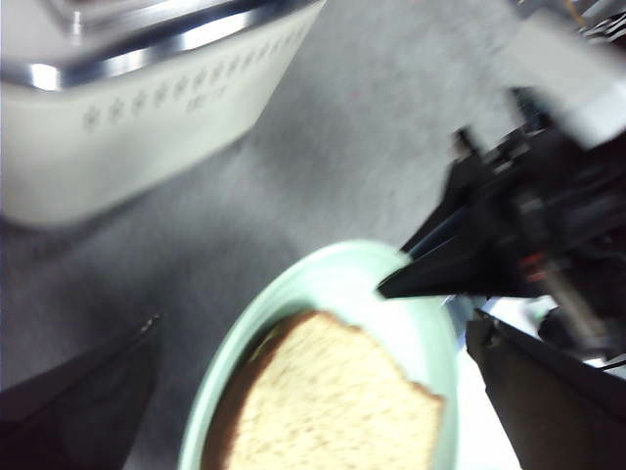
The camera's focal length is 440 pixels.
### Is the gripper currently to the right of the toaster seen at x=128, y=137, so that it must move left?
Yes.

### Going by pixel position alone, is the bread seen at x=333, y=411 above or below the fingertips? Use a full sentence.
The bread seen at x=333, y=411 appears below the fingertips in the picture.

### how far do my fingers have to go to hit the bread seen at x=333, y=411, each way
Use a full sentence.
Along the gripper's own axes, the bread seen at x=333, y=411 is offset from the fingertips by 0.5 cm right, 6.5 cm down and 3.7 cm forward.

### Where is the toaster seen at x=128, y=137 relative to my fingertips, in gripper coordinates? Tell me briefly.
You'd move 11.6 cm left, 3.3 cm up and 15.8 cm forward.

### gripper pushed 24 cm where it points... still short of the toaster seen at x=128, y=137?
No.

